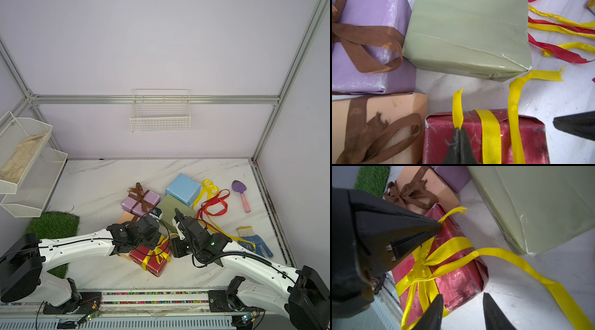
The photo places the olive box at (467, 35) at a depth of 12.6 cm.
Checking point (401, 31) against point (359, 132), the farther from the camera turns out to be point (401, 31).
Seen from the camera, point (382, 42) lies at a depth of 10.2 cm.
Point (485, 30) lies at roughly 12.8 cm from the camera.
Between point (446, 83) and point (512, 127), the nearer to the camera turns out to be point (512, 127).
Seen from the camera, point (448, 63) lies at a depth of 12.5 cm.
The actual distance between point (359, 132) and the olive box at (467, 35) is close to 16.5 cm.
